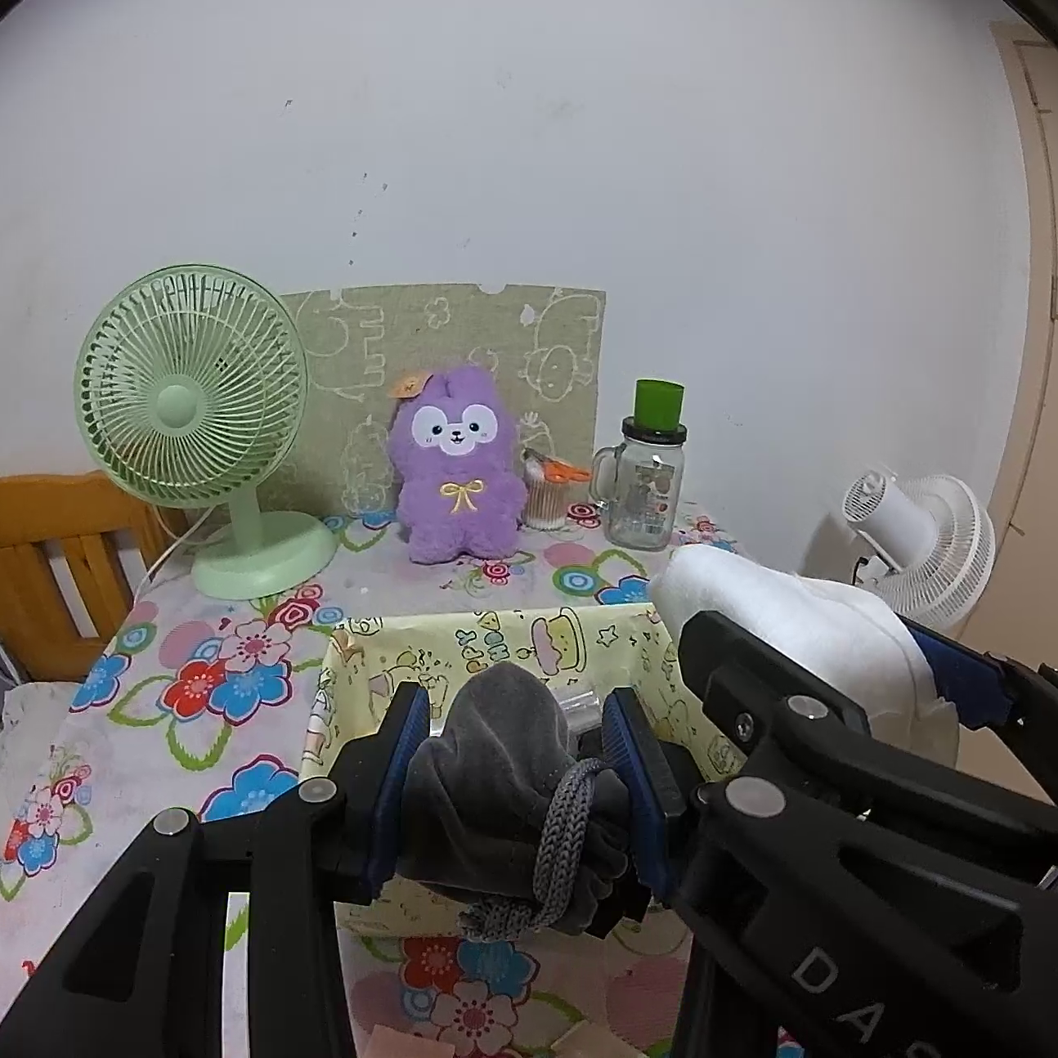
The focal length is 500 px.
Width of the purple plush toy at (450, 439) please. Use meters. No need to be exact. 0.12 meters
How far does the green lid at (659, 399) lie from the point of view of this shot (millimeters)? 483 millimeters
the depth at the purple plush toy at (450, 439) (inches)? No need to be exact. 20 inches
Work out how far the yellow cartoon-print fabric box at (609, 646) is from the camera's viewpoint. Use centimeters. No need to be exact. 30 centimeters
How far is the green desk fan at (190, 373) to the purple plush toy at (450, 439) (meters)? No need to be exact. 0.27 meters
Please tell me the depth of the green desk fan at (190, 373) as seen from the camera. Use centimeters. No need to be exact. 31 centimeters
